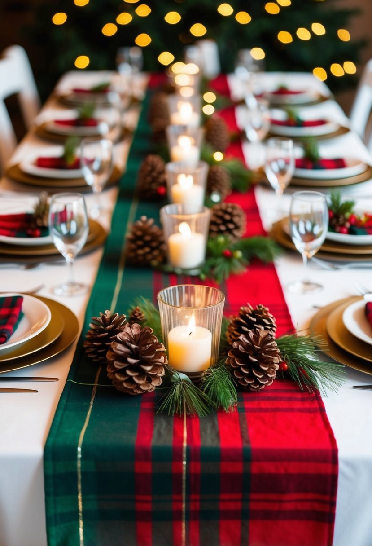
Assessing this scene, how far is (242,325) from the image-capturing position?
2.90ft

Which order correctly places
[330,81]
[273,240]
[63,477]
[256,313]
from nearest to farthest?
[63,477] → [256,313] → [273,240] → [330,81]

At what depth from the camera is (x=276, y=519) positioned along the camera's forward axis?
0.75m

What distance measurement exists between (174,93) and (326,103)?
600mm

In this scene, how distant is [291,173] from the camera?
57.6 inches

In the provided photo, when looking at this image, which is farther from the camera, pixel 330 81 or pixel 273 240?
pixel 330 81

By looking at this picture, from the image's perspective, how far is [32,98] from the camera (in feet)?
8.75

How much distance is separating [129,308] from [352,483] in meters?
0.49

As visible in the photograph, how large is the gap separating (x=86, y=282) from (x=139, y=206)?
43 cm

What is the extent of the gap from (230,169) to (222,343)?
2.95ft

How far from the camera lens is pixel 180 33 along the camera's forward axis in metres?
4.15

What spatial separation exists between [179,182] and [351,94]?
12.3 feet

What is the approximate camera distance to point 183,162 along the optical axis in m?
1.43

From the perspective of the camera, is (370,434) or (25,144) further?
(25,144)

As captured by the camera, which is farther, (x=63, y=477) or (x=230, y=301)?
(x=230, y=301)

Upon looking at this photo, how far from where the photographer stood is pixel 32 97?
2670mm

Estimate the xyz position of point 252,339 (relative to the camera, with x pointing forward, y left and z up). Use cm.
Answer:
(81, -8, -8)

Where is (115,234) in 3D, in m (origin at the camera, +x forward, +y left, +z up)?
(1.41, 0.15, 0.08)

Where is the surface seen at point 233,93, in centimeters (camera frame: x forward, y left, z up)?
(269, -20, 75)

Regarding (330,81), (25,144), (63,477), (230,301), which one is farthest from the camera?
(330,81)

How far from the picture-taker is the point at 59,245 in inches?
43.9

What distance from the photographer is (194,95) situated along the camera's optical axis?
2.32 m

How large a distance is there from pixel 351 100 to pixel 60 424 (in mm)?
4489
